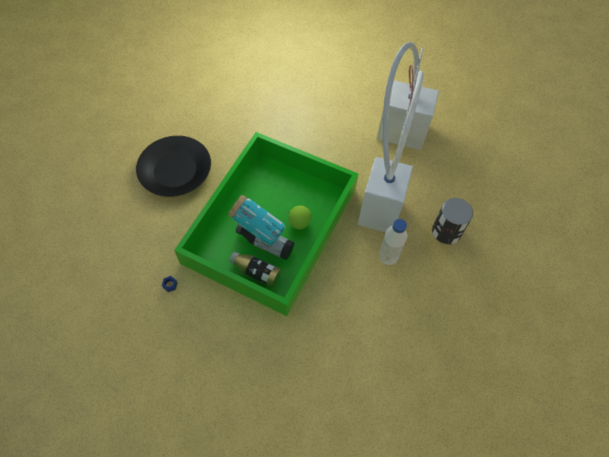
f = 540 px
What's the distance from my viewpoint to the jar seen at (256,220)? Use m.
1.24
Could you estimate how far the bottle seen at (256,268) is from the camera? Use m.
1.26
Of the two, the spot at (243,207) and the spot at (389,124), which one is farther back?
spot at (389,124)
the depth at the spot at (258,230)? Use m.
1.24
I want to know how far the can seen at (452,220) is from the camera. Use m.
1.27
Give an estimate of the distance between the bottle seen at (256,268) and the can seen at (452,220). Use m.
0.47
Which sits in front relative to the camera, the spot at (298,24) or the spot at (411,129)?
spot at (411,129)
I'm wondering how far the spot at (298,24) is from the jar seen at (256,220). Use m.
0.83
